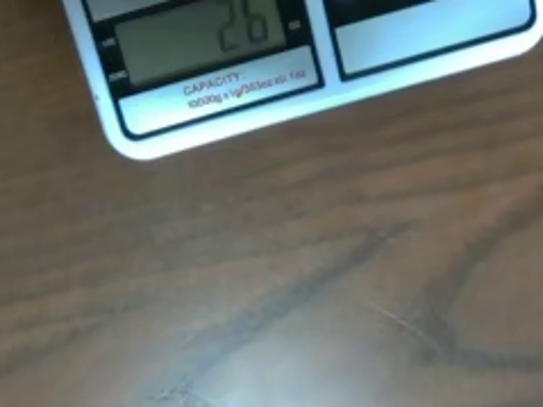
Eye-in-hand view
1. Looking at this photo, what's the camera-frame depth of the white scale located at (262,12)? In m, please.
about 0.234 m
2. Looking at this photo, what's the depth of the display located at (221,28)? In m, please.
about 0.234 m
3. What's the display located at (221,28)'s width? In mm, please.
about 20 mm
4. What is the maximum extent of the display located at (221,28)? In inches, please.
about 2.0 in
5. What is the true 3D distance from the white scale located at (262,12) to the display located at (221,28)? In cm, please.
about 1.4 cm
